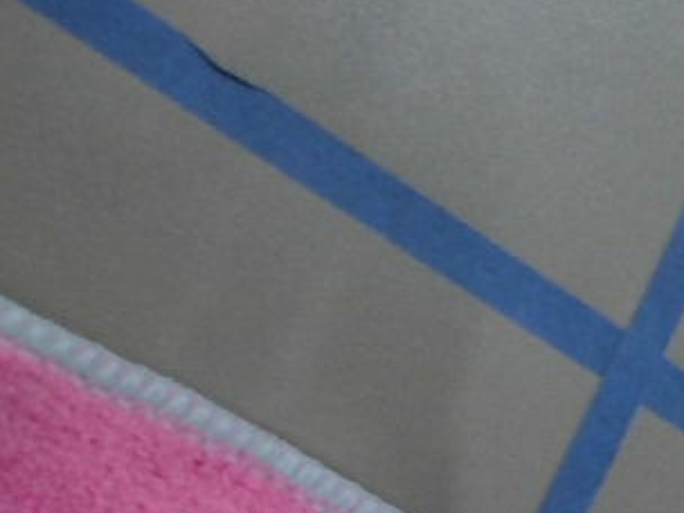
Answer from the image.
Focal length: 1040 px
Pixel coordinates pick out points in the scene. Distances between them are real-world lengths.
Input: Calculate the distance from the spot at pixel column 244, row 277 to the spot at pixel column 176, row 253.
Output: 1.2 centimetres
Input: Please report the distance between the lens and the spot at pixel column 97, row 325.
Output: 16.5 centimetres
Input: Which one is farther, camera-wise: the spot at pixel column 595, row 57 or the spot at pixel column 176, row 253?
Output: the spot at pixel column 595, row 57
